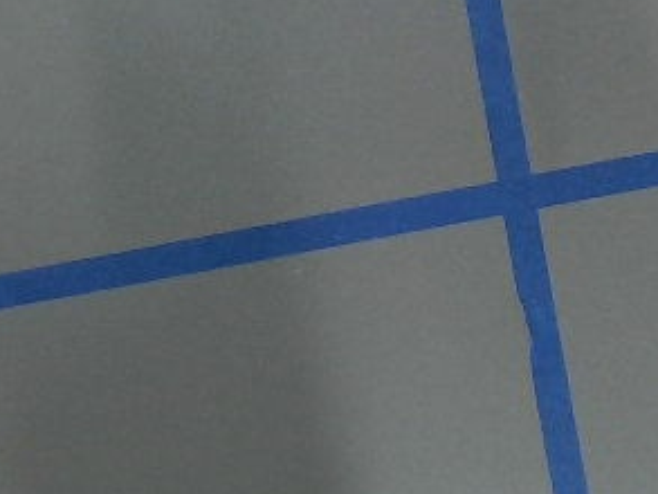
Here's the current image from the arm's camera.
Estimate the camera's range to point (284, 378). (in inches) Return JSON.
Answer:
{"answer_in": 12.3}
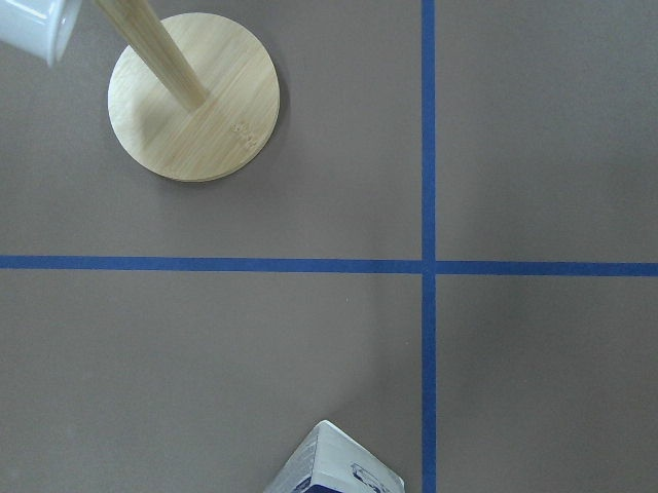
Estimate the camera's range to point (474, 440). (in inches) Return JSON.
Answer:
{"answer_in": 13.7}
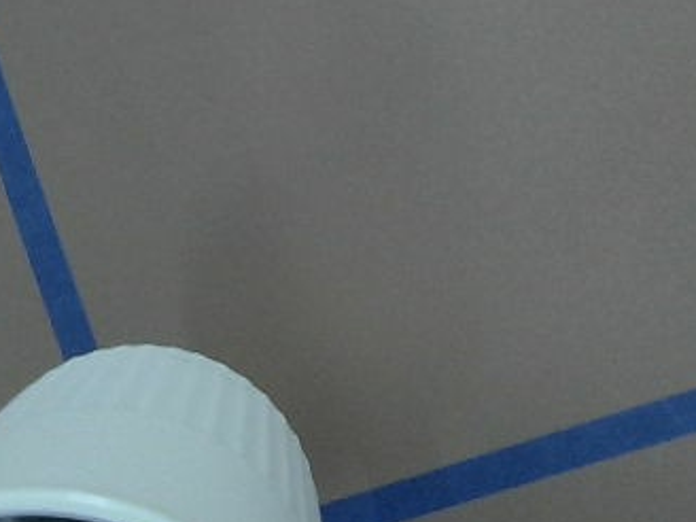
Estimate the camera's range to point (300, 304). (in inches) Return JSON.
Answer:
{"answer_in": 10.5}
